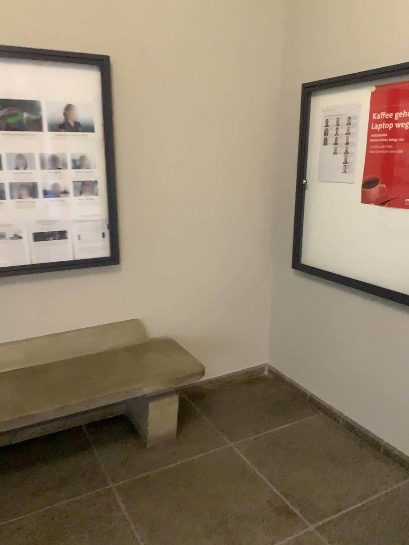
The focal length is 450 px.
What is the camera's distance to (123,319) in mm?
2816

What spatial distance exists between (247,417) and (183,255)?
1085mm

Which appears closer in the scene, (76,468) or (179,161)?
(76,468)

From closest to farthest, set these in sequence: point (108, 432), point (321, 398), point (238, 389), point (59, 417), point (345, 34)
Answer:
1. point (59, 417)
2. point (345, 34)
3. point (108, 432)
4. point (321, 398)
5. point (238, 389)

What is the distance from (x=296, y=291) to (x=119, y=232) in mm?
1247

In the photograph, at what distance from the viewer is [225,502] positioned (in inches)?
83.8

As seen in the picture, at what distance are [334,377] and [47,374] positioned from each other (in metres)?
1.69

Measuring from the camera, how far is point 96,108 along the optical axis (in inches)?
97.1

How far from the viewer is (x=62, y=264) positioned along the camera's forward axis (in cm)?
254

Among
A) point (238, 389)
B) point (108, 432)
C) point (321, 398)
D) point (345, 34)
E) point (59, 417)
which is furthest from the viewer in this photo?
point (238, 389)

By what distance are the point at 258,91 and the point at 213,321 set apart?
1.54 meters

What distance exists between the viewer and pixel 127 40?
247cm

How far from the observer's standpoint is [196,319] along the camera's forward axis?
3.07 metres

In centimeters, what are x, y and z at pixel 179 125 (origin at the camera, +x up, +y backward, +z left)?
(84, -272, 15)

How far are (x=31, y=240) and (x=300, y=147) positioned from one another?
168 cm

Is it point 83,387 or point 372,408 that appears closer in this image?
point 83,387

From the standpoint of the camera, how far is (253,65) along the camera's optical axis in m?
2.86

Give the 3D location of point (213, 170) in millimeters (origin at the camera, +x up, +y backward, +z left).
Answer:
(612, -2889, -60)

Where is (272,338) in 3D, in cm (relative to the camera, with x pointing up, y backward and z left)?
(-53, -337, -51)

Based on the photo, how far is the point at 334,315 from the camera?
9.03 ft

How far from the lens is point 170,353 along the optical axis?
8.80 ft

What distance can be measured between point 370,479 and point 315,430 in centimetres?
45

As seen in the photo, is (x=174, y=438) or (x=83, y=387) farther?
(x=174, y=438)
